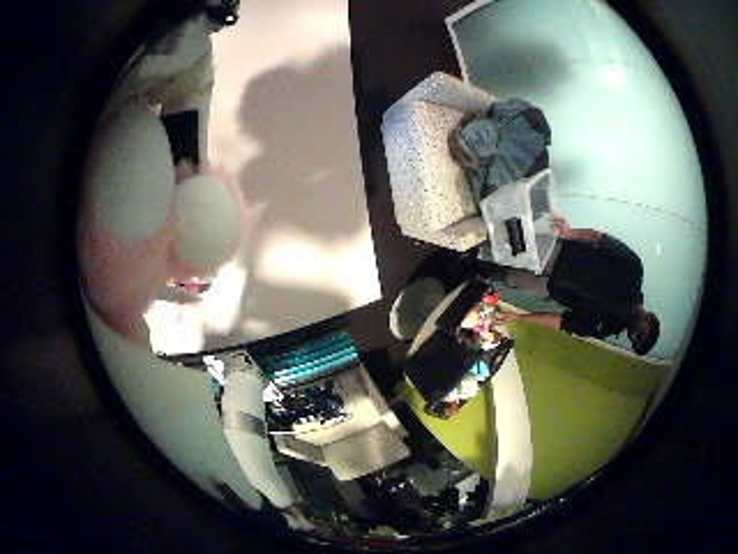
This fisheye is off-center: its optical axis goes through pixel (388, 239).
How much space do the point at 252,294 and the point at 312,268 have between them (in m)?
0.111

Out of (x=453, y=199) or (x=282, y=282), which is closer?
(x=282, y=282)

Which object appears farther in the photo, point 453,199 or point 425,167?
point 453,199

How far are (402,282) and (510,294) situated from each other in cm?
130.0

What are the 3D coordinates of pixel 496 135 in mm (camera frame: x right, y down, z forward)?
(579, -548, 769)

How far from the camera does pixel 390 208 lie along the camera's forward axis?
3.973 feet

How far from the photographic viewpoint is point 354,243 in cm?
30.1

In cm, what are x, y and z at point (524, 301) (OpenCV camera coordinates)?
(143.2, 70.7, 149.1)

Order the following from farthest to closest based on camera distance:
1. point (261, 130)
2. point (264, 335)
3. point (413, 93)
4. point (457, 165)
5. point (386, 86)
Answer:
1. point (386, 86)
2. point (457, 165)
3. point (413, 93)
4. point (264, 335)
5. point (261, 130)

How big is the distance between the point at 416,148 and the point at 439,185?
0.689 ft

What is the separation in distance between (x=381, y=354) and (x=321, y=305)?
1.467m

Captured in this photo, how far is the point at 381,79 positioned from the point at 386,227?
1.128 metres

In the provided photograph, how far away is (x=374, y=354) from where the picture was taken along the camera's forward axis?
135.0 centimetres

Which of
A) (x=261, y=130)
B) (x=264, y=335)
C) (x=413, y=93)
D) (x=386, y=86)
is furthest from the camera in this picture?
(x=386, y=86)

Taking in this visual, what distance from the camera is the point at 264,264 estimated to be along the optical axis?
0.229 m

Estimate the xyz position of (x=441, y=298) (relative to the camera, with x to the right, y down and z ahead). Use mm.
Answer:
(498, 627, 1612)

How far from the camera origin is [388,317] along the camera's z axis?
1362 millimetres

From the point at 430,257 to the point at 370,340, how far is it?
87.5 centimetres

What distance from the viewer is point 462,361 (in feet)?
2.161

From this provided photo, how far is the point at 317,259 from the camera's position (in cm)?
27.2

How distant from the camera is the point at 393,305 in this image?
136.1 centimetres

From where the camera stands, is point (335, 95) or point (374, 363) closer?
point (335, 95)

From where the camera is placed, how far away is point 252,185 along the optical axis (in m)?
0.204
